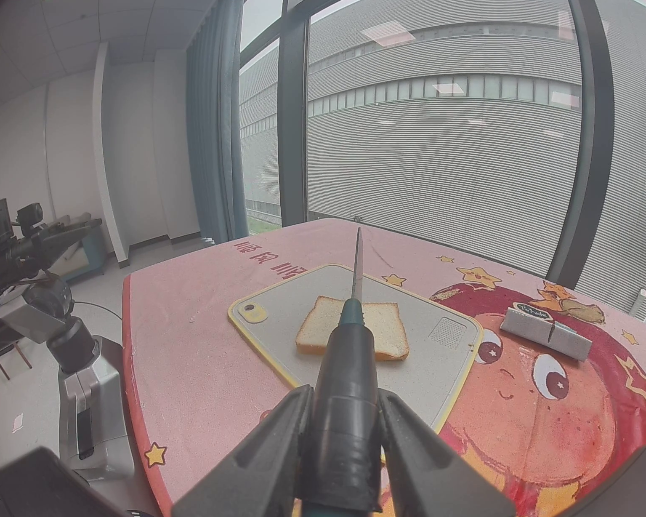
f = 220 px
Of the two, point column 323, row 278 and the grey cutting board seen at column 433, row 352, the one nearest the camera is the grey cutting board seen at column 433, row 352.
From where the picture was taken, point column 156, row 183 is about 2628 mm away.
In this image, the depth of point column 373, row 257 is roughly 414 mm.
Point column 425, row 243 sits 491 mm from the camera.
As the crow flies, the grey cutting board seen at column 433, row 352 to point column 447, row 142 is 893 mm.
A string stretched from point column 323, row 278 to point column 166, row 413 would measure 258 mm.
The distance between the camera and point column 166, row 413 comes out to 131 mm.
The depth of point column 447, row 142 is 751 mm.
